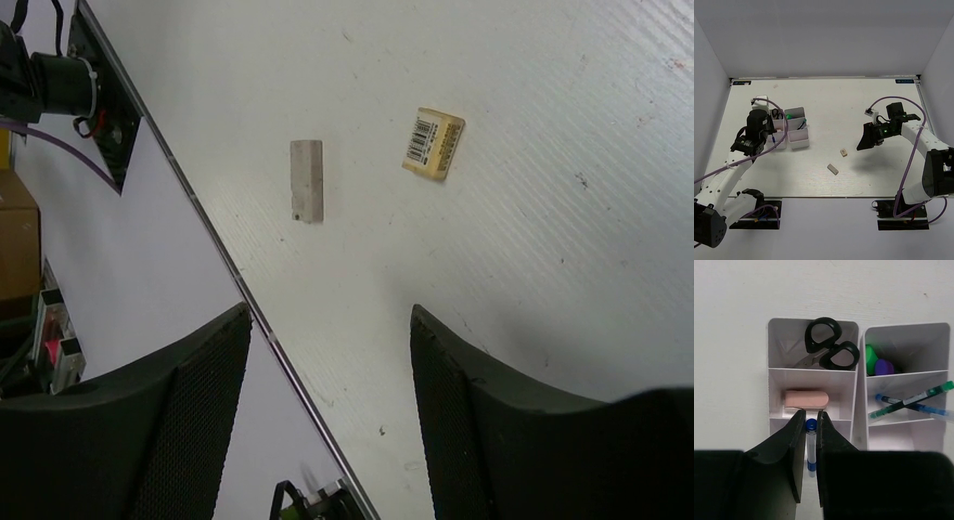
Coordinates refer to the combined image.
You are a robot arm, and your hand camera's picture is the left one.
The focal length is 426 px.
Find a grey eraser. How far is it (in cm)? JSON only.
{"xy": [307, 179], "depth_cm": 28.3}
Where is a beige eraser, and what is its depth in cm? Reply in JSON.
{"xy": [434, 143], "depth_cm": 21.5}
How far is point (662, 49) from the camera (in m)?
0.160
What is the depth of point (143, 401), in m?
0.071
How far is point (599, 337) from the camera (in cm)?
19.0
